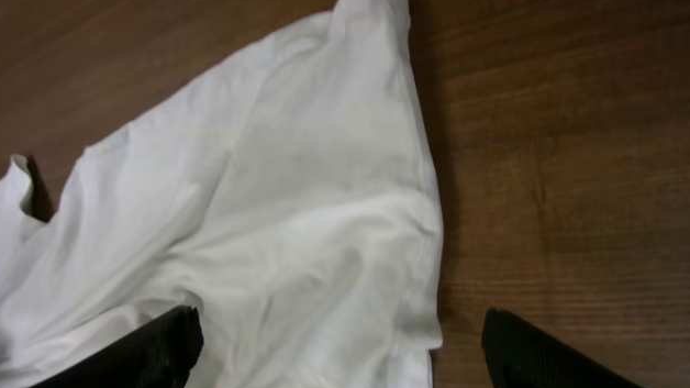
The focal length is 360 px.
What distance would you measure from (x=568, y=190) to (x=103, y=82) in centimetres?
35.6

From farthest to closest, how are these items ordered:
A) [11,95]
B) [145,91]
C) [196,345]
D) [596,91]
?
[11,95] → [145,91] → [596,91] → [196,345]

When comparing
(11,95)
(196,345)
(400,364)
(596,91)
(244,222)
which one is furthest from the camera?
(11,95)

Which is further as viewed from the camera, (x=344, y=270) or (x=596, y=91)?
(x=344, y=270)

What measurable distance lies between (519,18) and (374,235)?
0.142m

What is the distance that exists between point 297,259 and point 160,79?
17.9cm

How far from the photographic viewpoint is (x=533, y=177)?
18.5 centimetres

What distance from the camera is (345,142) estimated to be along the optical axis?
22.3 cm

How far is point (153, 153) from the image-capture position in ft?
0.931

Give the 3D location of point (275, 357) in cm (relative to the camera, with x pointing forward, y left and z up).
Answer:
(25.0, 4.9, -11.5)

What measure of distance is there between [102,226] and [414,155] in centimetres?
27.9

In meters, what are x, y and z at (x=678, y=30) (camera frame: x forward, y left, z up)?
(0.161, -0.151, 0.074)

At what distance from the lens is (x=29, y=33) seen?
1.104 feet

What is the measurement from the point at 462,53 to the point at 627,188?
4.19 inches

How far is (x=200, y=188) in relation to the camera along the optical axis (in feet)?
0.876

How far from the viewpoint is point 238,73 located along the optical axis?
0.250m

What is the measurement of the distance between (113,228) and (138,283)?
2.11 inches

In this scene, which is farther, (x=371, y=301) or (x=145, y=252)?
(x=145, y=252)

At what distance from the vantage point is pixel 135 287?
29.8cm

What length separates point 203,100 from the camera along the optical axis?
10.33 inches

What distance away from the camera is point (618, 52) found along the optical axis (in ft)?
0.557

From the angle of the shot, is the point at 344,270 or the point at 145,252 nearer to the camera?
the point at 344,270

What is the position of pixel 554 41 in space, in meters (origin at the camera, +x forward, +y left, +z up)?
(0.179, -0.106, 0.077)
